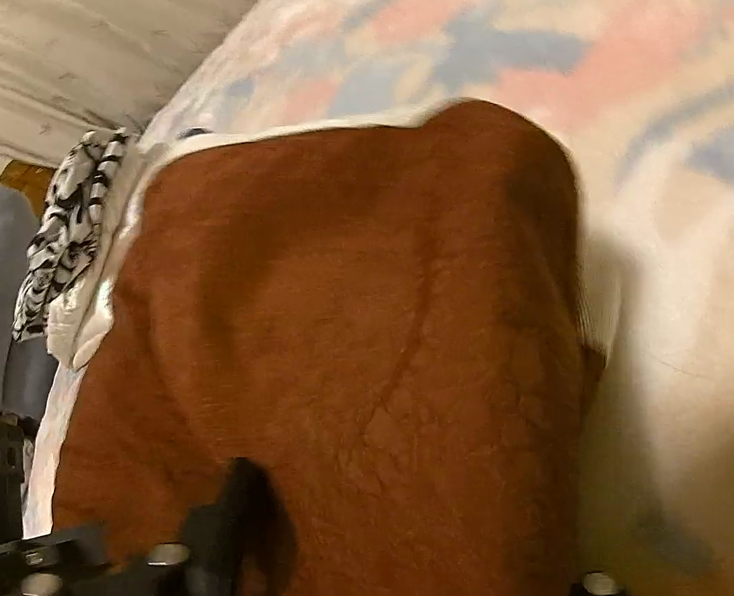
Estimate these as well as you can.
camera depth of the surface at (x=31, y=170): 1548 millimetres
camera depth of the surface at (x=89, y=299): 511 millimetres
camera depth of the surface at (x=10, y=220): 939 millimetres
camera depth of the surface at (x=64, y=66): 1183 millimetres
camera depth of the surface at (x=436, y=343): 102 millimetres
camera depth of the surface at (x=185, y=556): 70 millimetres
